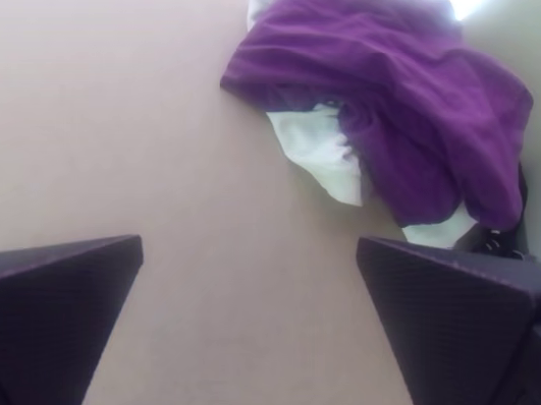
* **foreground pick, point (171,8) vs point (349,389):** point (349,389)
* **point (376,322) depth estimate:** 0.271m
* **viewer distance to point (106,325):** 0.084m
* **distance camera to point (74,164):** 0.244m
